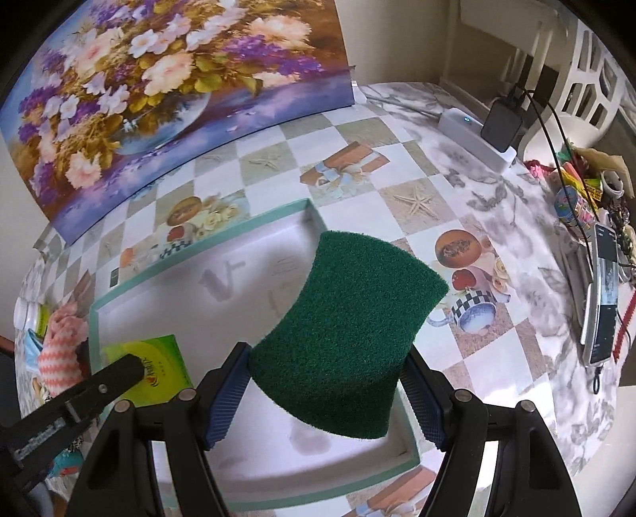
Question: Estimate depth: the green sponge at (332, 360). In m, please. Leave out the unit.
Answer: 0.10

Question: Grasp planning: width of the green sponge at (332, 360)? In m, please. Leave out the unit.
Answer: 0.06

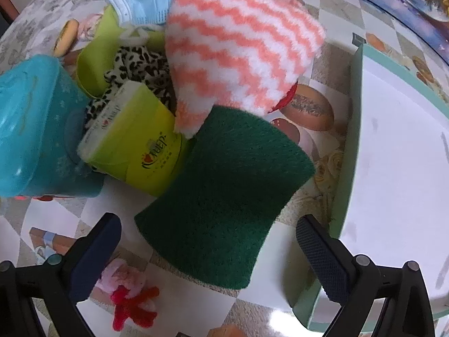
Question: Estimate depth: the dark green scouring sponge at (209, 224). In m, please. Leave out the unit.
Answer: 0.11

Question: Grasp planning: width of the dark green scouring sponge at (209, 224)? In m, please. Leave out the unit.
Answer: 0.06

